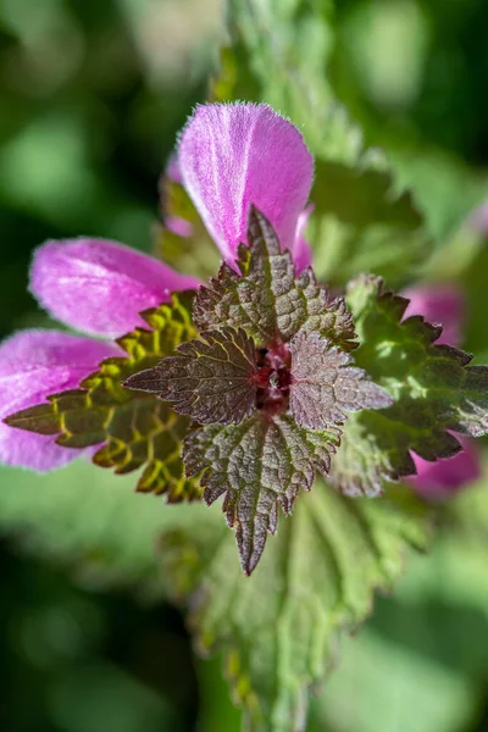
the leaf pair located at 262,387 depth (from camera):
6.6 cm.
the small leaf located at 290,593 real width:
1.5 cm.
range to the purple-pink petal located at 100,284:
6.9 cm.
